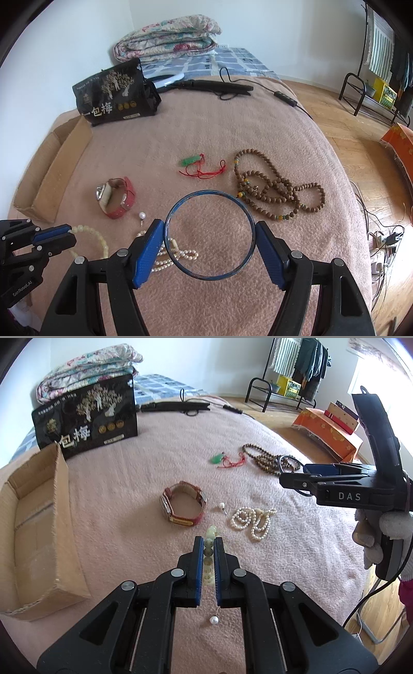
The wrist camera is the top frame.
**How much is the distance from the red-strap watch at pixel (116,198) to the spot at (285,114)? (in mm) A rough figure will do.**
I'd say 370mm.

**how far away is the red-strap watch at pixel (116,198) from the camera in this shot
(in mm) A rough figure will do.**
The depth is 209mm.

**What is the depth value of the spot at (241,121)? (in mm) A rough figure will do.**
295mm or so.

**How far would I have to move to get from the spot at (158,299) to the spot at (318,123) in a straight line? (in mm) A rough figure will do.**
Best guess: 1182mm.

